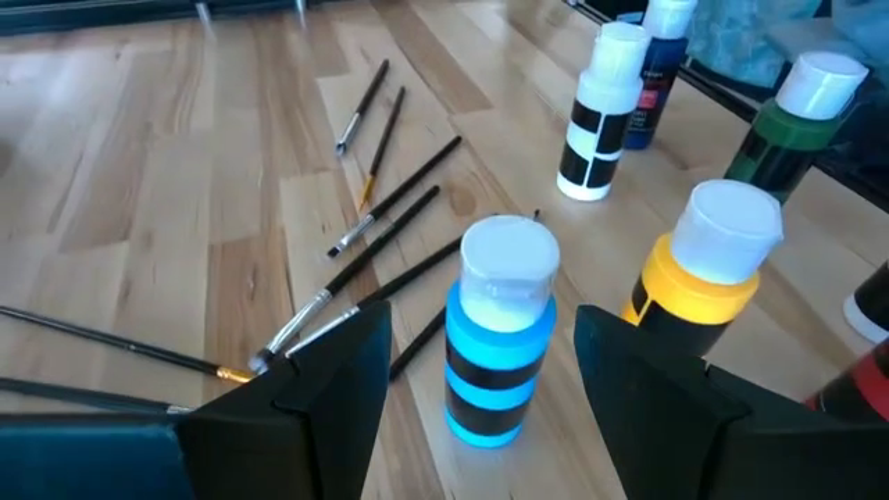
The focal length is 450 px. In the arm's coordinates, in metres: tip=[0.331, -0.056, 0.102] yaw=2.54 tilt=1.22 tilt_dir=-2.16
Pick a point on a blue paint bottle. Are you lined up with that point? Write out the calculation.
Blue paint bottle: at (502, 334)
Spot straight below the gripper: (482, 492)
Gap right in the image ≈ 0.005 m
Gap up in the image ≈ 0.013 m
Image right, in the arm's axes = (cos(yaw), sin(yaw)) = (cos(2.54), sin(2.54)) = (-0.824, 0.566)
Image up, in the arm's axes = (-sin(yaw), cos(yaw)) = (-0.566, -0.824)
Move = gap right × image right + gap up × image up = 0.005 × (-0.824, 0.566) + 0.013 × (-0.566, -0.824) = (-0.011, -0.008) m
Target = tip + move = (0.331, -0.056) + (-0.011, -0.008) = (0.320, -0.064) m
Distance to move = √((-0.011)² + (-0.008)²) = 0.014 m
Lined up (within 0.02 m)? 0.014 < 0.02, so yes
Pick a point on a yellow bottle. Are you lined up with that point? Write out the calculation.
Yellow bottle: at (707, 271)
Spot straight below the gripper: (482, 492)
Gap right in the image ≈ 0.070 m
Gap up in the image ≈ 0.031 m
Image right, in the arm's axes = (cos(yaw), sin(yaw)) = (cos(2.54), sin(2.54)) = (-0.824, 0.566)
Image up, in the arm's axes = (-sin(yaw), cos(yaw)) = (-0.566, -0.824)
Move = gap right × image right + gap up × image up = 0.070 × (-0.824, 0.566) + 0.031 × (-0.566, -0.824) = (-0.075, 0.014) m
Target = tip + move = (0.331, -0.056) + (-0.075, 0.014) = (0.256, -0.042) m
Distance to move = √((-0.075)² + 0.014²) = 0.076 m
Lined up (within 0.02 m)? 0.076 ≥ 0.02, so no
